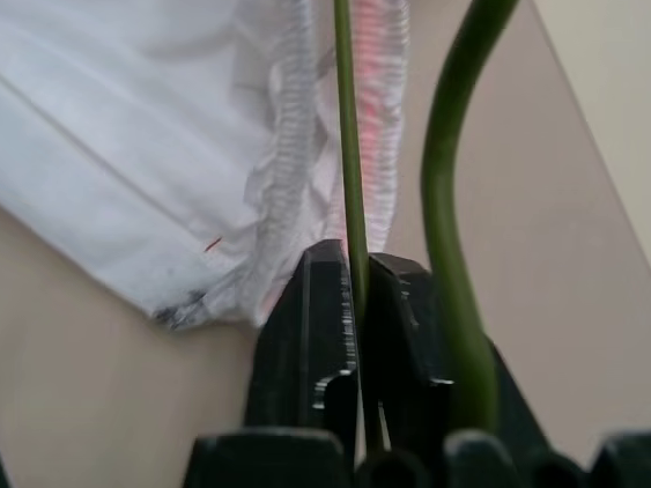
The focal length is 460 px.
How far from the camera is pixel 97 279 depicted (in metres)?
0.177

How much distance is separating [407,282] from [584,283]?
26.9 centimetres

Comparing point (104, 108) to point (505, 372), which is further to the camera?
point (104, 108)

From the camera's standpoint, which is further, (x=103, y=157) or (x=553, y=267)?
(x=553, y=267)

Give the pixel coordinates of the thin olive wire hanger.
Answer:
(346, 128)

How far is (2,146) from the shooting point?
0.161 m

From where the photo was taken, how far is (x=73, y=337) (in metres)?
0.170

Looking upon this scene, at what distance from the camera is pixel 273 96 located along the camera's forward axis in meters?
0.151

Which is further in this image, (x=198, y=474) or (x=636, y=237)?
(x=636, y=237)

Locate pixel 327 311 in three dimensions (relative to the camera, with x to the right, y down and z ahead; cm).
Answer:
(0.0, 1.0, 6.7)

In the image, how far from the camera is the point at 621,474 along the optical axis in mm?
46

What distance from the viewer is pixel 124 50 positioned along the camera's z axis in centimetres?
20.2

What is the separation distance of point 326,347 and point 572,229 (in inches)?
11.32

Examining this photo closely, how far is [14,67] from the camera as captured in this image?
178 mm

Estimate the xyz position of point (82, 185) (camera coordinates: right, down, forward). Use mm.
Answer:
(-92, -22, 172)

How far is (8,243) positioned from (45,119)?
5.0cm

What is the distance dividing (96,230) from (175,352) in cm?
5.6

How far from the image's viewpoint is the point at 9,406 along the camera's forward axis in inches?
6.28
